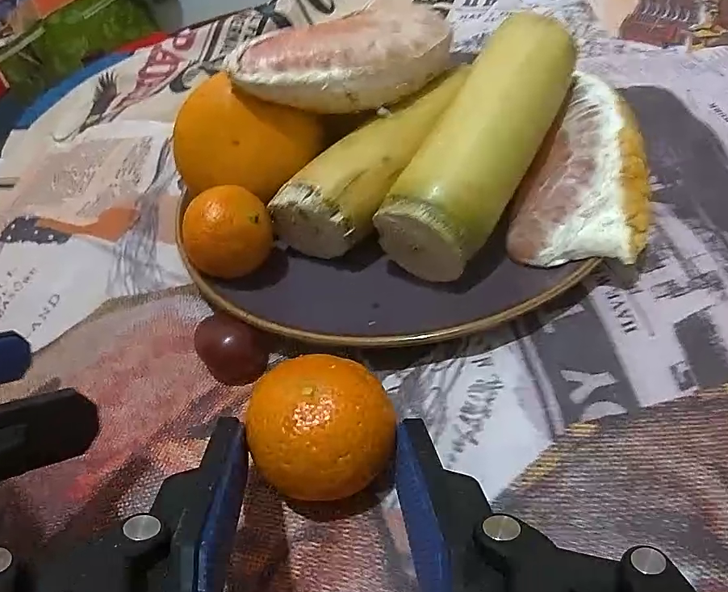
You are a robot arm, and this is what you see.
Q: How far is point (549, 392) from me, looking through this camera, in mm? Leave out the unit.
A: 130
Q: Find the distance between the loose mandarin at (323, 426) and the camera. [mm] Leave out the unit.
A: 111
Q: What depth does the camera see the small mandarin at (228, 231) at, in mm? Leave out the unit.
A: 163
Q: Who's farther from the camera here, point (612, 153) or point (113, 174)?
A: point (113, 174)
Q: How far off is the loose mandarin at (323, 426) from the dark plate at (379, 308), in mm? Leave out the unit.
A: 60
